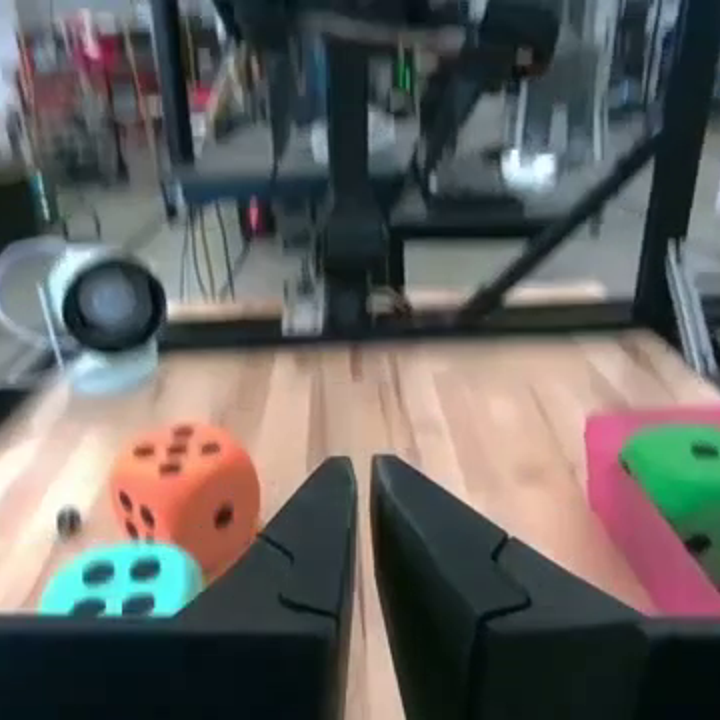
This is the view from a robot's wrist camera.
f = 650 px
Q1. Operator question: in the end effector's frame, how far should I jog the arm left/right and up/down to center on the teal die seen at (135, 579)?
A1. left: 10.0 cm, down: 16.8 cm

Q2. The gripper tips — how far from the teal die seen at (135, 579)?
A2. 27.1 cm

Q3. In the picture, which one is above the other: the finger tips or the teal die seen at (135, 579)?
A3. the finger tips

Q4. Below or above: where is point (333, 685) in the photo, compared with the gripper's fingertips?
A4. below

